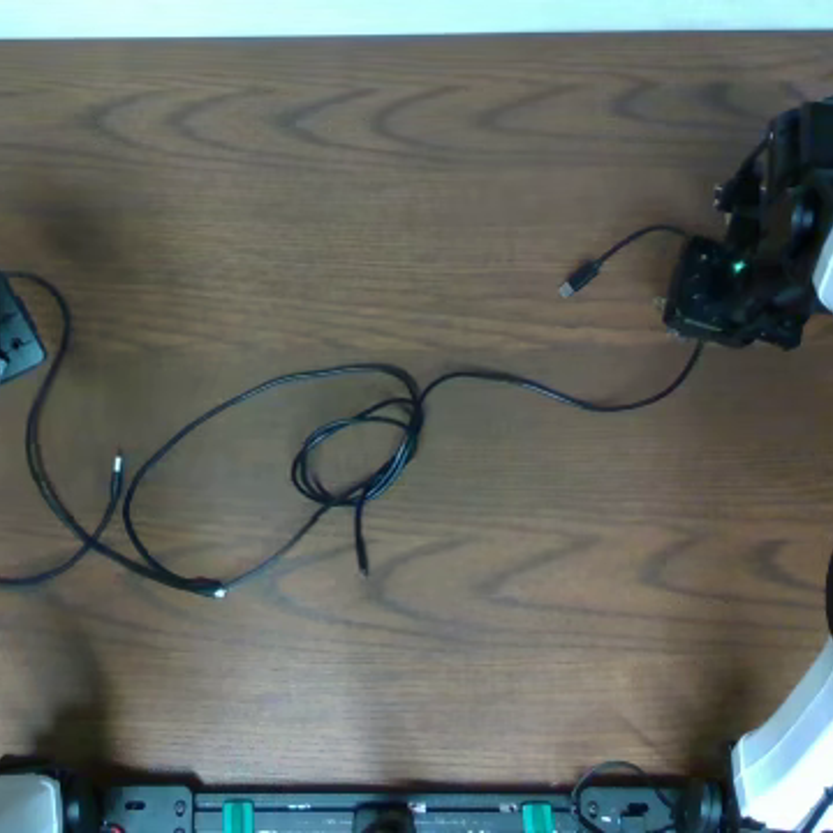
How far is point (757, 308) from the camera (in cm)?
75.2
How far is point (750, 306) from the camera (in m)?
0.76
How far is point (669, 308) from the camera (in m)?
0.80
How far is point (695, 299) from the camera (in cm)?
79.3
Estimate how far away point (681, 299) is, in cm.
79.2
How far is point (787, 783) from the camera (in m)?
0.62
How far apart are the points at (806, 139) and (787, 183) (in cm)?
3.1
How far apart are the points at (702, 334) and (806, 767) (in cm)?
33.6
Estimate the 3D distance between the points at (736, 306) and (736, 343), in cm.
5.5
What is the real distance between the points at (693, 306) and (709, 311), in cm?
1.3
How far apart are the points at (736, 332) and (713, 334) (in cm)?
1.7
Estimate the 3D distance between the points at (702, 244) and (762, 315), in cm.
7.7
